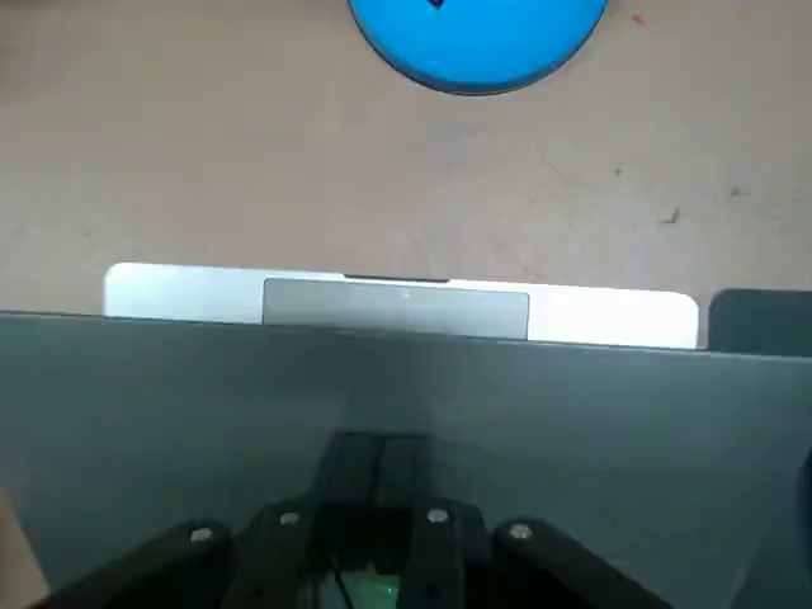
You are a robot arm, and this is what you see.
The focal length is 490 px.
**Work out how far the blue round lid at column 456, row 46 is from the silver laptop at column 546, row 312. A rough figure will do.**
141 millimeters

